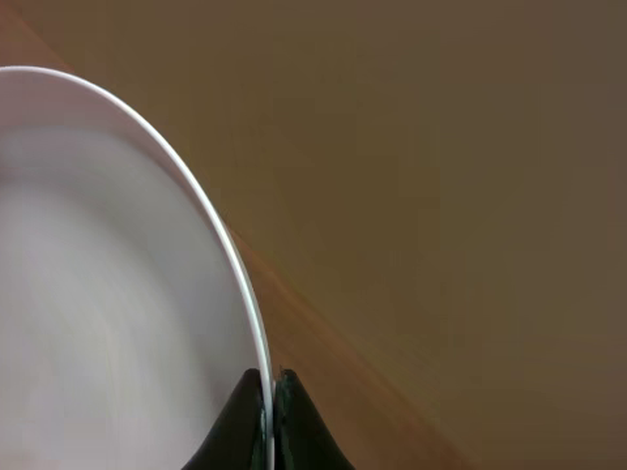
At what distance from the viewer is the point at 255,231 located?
0.534 m

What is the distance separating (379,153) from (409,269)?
0.143 metres

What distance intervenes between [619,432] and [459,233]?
319 mm

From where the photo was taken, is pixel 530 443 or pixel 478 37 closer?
pixel 478 37

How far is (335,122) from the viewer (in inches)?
17.25

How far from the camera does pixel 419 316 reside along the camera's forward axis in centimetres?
53.0

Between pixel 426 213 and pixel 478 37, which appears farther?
pixel 426 213

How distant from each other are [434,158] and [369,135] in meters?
0.068

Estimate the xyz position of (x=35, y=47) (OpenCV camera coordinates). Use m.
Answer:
(-0.331, -0.224, 0.469)

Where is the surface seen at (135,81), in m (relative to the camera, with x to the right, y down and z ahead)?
(-0.209, -0.180, 0.475)

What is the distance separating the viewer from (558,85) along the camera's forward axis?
373 millimetres

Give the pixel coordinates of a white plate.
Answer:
(51, 287)

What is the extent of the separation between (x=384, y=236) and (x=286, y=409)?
1.396ft

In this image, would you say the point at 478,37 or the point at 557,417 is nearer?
the point at 478,37

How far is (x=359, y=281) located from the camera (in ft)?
1.735

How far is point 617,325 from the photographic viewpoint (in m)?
0.468

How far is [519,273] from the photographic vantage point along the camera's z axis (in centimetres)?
46.7

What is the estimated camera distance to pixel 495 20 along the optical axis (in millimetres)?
360
